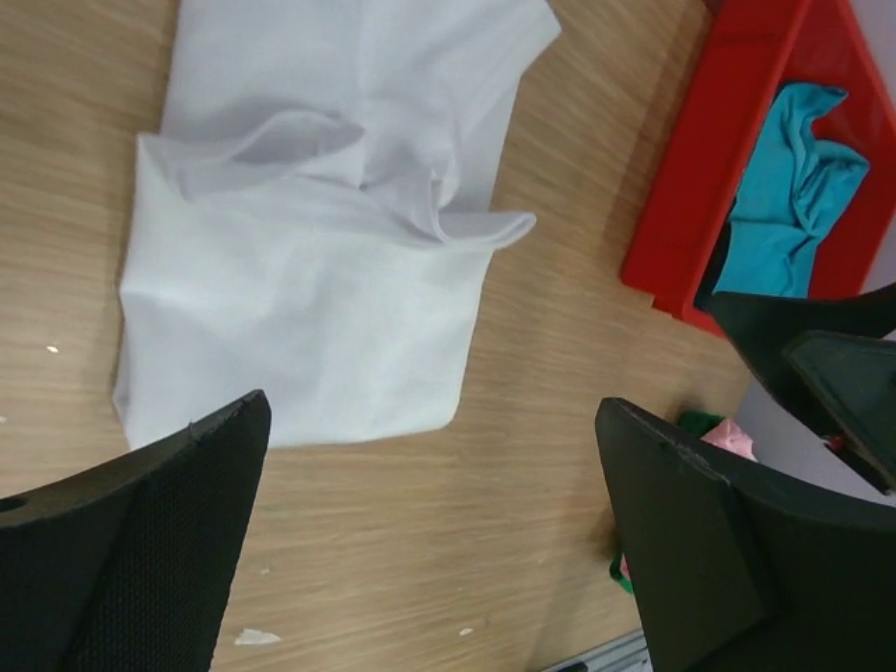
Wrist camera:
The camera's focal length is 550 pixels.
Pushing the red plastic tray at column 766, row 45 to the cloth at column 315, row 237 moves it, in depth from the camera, closer
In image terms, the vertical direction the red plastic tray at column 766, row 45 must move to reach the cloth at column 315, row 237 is down.
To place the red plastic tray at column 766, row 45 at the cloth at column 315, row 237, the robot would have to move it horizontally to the left in the image.
